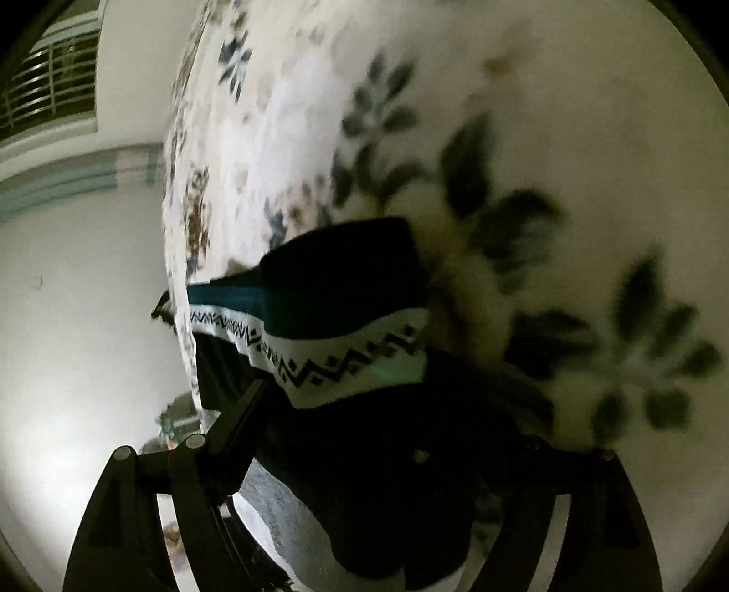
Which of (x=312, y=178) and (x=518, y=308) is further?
(x=312, y=178)

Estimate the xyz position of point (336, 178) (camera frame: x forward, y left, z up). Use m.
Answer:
(0.118, 0.012, 0.058)

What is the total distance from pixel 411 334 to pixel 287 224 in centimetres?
10.6

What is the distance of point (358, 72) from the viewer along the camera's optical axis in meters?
0.093

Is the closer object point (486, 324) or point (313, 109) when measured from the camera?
point (486, 324)

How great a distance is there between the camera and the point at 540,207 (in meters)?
0.063

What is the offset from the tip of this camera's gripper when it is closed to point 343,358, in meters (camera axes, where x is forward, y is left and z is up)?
(-0.041, 0.008, 0.020)

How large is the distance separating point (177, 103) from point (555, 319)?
941 millimetres

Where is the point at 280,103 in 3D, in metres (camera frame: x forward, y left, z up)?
(0.138, 0.053, 0.128)

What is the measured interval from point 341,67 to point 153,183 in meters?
2.260

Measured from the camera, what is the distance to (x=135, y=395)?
4.873 feet

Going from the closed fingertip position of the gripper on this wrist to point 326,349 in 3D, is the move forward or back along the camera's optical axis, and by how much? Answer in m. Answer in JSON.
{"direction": "back", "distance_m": 0.041}

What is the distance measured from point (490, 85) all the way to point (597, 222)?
0.171 ft

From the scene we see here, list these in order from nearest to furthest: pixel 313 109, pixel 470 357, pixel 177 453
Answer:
pixel 177 453 → pixel 470 357 → pixel 313 109

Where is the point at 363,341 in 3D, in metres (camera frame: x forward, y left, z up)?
(0.087, 0.000, -0.011)

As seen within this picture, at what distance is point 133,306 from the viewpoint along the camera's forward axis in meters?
1.540

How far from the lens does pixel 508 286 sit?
0.248ft

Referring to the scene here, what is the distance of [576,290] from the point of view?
6.1cm

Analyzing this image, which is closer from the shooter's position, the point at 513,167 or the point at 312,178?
the point at 513,167

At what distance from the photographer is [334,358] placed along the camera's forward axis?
0.291ft

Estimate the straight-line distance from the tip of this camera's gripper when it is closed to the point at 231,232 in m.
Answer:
0.184

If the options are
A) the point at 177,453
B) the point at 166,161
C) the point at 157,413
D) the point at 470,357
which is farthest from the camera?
the point at 157,413

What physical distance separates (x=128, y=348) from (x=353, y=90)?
224.1cm

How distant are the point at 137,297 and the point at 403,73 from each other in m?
2.230

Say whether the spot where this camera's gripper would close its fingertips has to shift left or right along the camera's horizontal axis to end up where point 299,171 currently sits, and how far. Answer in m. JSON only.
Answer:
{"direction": "left", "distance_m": 0.036}

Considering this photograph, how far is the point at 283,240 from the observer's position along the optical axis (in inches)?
6.40

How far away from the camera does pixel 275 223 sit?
0.542 ft
